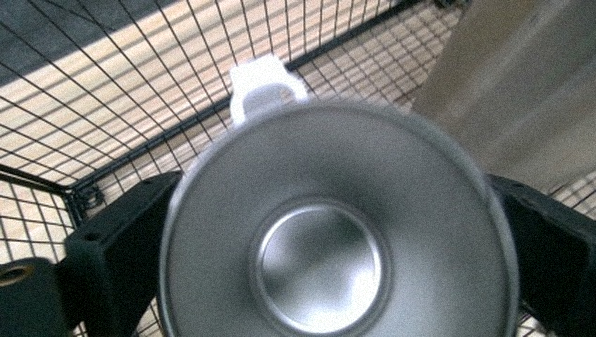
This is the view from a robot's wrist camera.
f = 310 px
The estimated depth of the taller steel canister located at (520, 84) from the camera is 105 mm.
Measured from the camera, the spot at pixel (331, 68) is 225 mm away.
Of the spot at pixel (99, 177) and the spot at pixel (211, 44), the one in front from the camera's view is the spot at pixel (99, 177).
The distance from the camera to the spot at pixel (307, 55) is 225 mm.
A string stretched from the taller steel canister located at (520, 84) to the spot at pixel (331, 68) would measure 138 mm.
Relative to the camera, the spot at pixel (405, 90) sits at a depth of 216 mm.
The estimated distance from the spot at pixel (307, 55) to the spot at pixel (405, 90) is 76 mm.
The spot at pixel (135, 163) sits 205 mm from the camera.
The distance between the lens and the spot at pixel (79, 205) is 195 mm.
